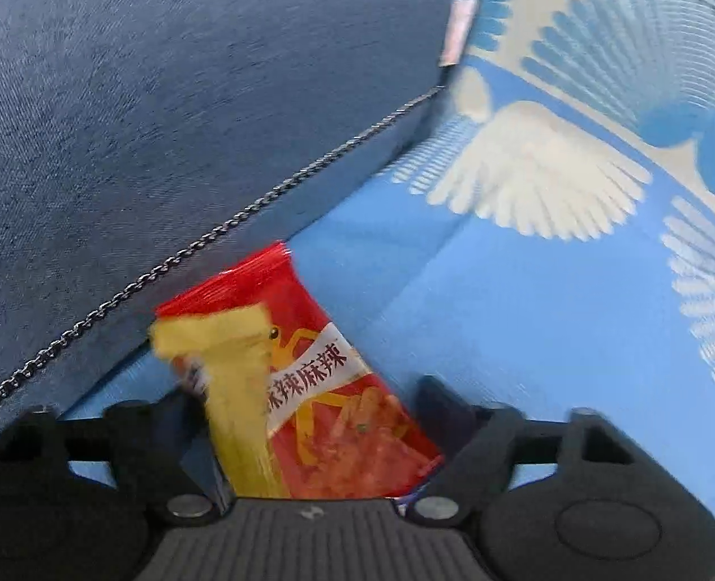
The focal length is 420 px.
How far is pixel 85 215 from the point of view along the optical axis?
0.327 feet

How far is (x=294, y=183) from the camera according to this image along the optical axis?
18.5cm

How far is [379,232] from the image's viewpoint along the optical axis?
24.6 cm

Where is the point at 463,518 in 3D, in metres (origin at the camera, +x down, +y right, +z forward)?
(0.036, 0.017, 0.058)

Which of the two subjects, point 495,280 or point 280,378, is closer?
point 280,378

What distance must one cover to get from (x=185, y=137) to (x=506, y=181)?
229 mm

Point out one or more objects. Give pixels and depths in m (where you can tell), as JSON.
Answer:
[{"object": "dark blue cushion", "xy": [128, 103], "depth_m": 0.096}, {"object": "yellow snack packet", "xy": [236, 403]}, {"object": "red snack packet", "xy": [327, 386], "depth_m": 0.161}]

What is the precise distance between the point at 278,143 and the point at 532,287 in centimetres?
16.2

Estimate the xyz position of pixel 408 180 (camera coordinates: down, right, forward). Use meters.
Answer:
(-0.074, 0.035, 0.276)

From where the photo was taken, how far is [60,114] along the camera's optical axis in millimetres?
82

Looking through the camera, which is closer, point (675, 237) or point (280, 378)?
point (280, 378)

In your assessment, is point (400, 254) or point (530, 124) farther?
point (530, 124)

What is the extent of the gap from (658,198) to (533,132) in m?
0.116

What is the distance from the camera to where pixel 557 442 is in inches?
3.32

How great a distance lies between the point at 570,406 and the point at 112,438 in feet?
0.653

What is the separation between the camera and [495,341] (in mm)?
206

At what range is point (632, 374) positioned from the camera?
7.98 inches

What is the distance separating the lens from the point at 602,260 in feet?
0.821
